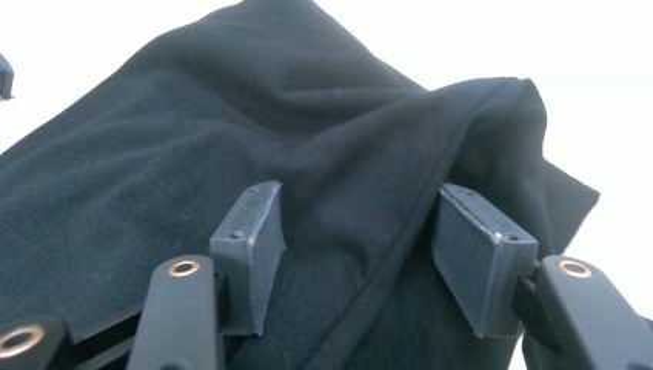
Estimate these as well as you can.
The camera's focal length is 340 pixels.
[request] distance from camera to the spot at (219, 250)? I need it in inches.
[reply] 2.8
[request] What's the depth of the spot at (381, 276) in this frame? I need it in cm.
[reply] 9.3
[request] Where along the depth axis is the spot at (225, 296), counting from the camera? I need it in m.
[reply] 0.070
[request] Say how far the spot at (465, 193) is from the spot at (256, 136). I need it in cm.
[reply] 7.8
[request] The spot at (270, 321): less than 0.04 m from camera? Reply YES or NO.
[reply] NO
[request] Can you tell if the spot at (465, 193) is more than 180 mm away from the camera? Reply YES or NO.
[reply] NO
